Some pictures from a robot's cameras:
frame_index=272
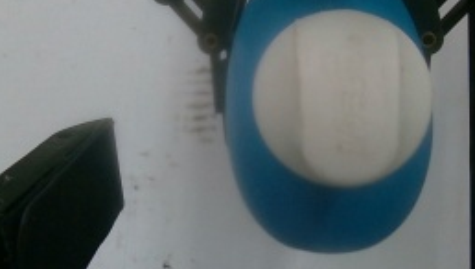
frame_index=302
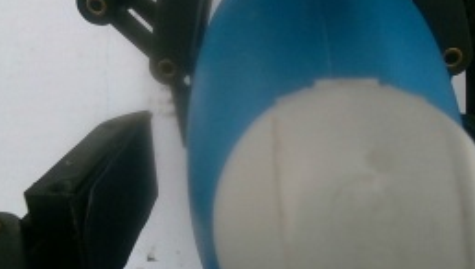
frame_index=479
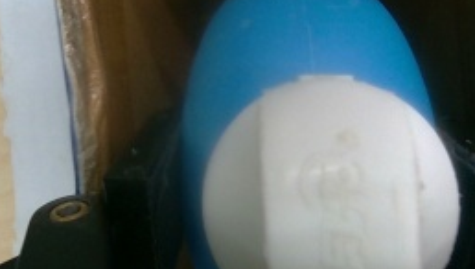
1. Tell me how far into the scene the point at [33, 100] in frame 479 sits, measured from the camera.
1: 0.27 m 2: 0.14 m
1: 0.27 m
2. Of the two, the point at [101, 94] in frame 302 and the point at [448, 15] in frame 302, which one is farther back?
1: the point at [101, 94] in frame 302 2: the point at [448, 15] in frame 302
1: the point at [101, 94] in frame 302
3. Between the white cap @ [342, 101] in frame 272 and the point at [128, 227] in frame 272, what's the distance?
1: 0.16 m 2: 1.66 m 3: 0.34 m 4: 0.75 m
3: 0.34 m
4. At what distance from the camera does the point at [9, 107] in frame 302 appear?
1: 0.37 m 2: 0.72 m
1: 0.37 m
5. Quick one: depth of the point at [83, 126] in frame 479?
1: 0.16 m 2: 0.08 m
2: 0.08 m
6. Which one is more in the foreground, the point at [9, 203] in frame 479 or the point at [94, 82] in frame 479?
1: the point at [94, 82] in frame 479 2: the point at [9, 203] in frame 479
1: the point at [94, 82] in frame 479
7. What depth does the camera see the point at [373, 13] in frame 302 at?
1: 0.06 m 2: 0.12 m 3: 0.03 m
1: 0.06 m
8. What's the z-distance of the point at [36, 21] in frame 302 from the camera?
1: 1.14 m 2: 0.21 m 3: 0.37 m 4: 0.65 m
3: 0.37 m
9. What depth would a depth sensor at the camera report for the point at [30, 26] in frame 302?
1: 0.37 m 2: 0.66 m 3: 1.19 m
1: 0.37 m
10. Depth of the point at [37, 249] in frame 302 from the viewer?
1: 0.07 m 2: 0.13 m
1: 0.07 m
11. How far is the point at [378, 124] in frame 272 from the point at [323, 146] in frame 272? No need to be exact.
0.01 m
